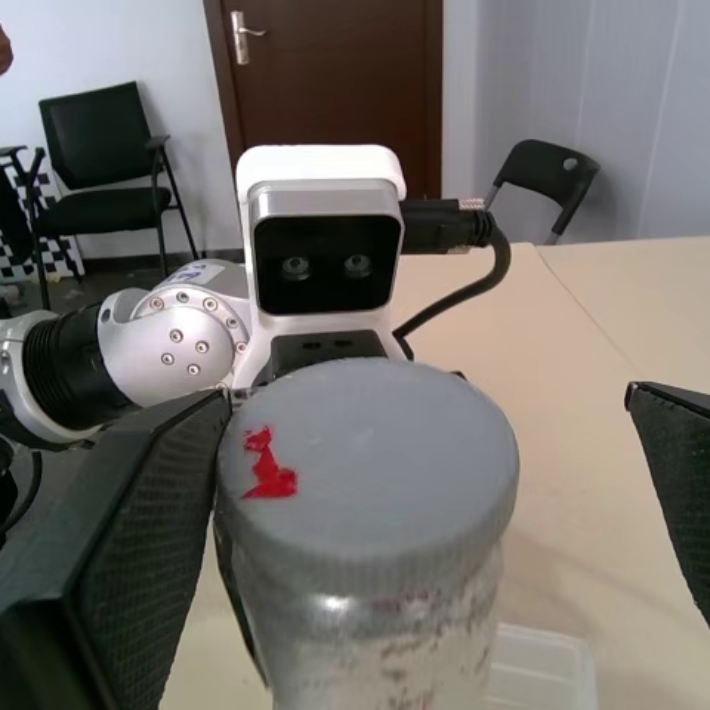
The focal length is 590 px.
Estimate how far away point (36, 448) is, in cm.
28.4
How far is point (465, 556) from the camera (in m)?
0.080
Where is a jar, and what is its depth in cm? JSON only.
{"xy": [361, 562], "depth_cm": 7.6}
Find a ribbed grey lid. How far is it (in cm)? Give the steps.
Position in the image: (401, 454)
Edge pixels: (219, 477), (516, 477)
Apparent size = 516 − 219 = 297 px
True size ≈ 4.5 cm
Depth = focal length × true size / apparent size = 590 × 4.5 / 297 = 8.9 cm
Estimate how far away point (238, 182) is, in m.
0.162
